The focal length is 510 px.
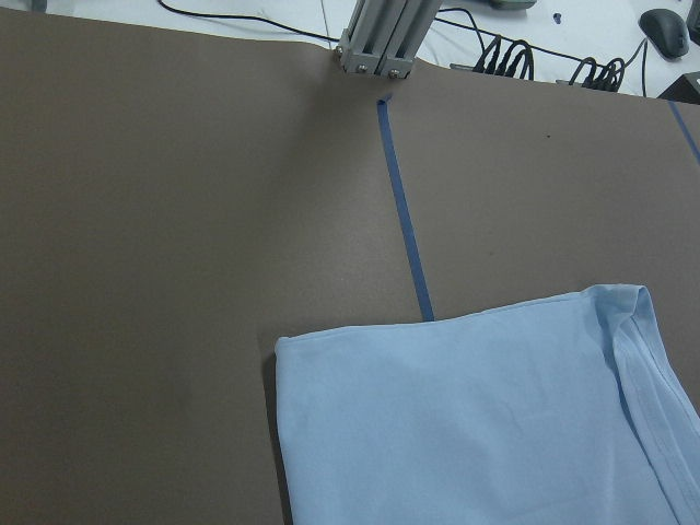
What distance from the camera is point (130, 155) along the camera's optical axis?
37.0 centimetres

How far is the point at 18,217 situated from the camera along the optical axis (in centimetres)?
32.6

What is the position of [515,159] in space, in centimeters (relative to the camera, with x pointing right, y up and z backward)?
(16.0, 10.3, -49.4)

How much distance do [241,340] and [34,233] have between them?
0.486ft

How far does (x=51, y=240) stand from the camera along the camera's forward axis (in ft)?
1.07

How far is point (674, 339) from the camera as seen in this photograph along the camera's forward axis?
0.45 metres

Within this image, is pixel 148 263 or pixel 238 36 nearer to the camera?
pixel 148 263

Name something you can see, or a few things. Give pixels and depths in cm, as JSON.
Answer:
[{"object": "aluminium post", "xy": [377, 45], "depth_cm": 45.2}]

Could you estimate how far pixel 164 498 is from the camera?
0.28m

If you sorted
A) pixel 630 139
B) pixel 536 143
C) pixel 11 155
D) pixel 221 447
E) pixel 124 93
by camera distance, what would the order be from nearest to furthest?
1. pixel 221 447
2. pixel 11 155
3. pixel 124 93
4. pixel 536 143
5. pixel 630 139

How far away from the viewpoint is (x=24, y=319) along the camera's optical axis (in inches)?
11.81

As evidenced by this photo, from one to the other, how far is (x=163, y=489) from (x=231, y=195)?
203 mm

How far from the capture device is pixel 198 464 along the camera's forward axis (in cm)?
29.3

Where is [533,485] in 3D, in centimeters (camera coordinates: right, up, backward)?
(12.5, -15.1, -34.8)

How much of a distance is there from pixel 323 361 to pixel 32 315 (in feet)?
0.59

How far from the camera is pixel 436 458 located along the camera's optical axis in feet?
1.10

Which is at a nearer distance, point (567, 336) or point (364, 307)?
point (364, 307)

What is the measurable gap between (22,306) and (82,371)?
0.178ft
